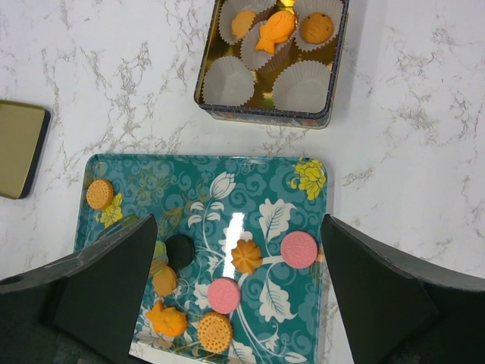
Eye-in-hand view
Query: Where, left or right, would the orange cookie at pixel x=100, y=193 be in a left-right mirrored copy of the picture?
Result: right
Query: If the two objects switched spots, which would shift left in the camera's view, the white paper cup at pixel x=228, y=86 or the orange cookie at pixel x=100, y=193?
Result: the white paper cup
